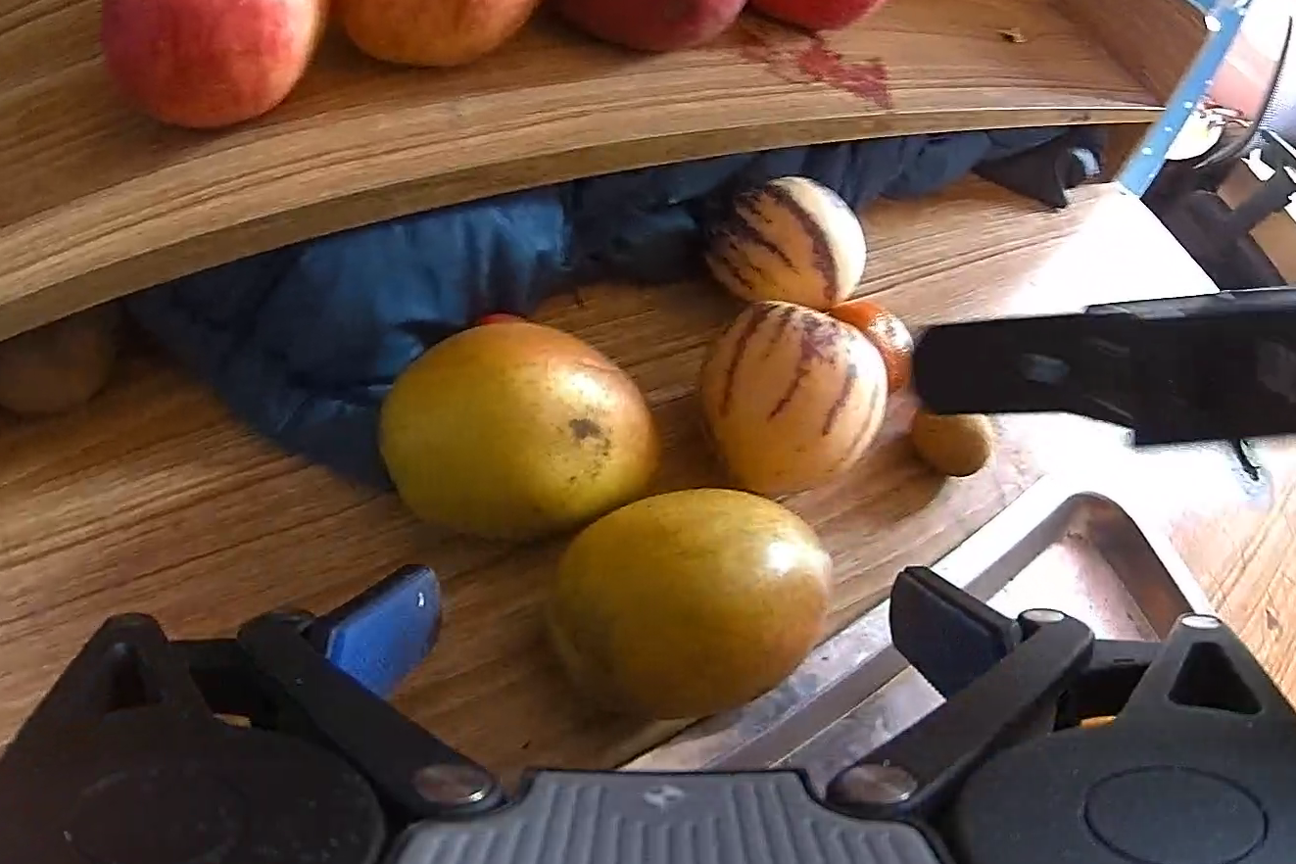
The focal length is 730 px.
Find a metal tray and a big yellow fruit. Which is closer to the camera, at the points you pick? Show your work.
Metal tray: pixel (1064, 547), depth ≈ 22.3 cm
Big yellow fruit: pixel (689, 604), depth ≈ 13.8 cm
Comparison: 13.8 < 22.3
Answer: big yellow fruit
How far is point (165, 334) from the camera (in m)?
0.166
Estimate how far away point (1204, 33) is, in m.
0.301
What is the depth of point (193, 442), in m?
0.176
